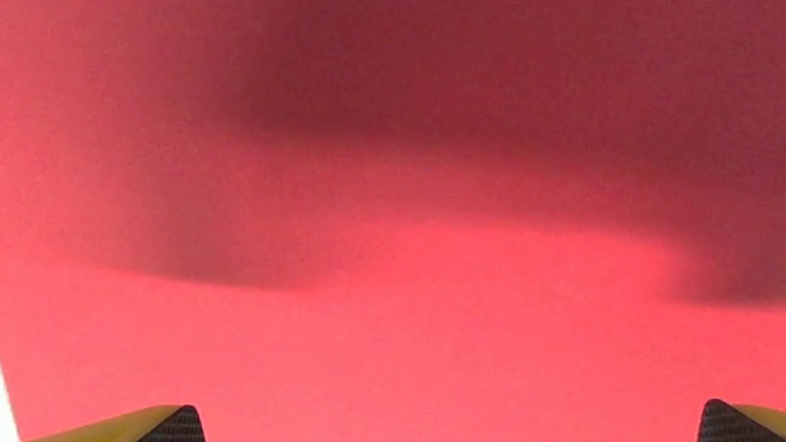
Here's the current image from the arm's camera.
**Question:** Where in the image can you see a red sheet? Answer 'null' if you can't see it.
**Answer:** [442, 142]

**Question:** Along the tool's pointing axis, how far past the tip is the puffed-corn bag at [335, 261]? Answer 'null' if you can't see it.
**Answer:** null

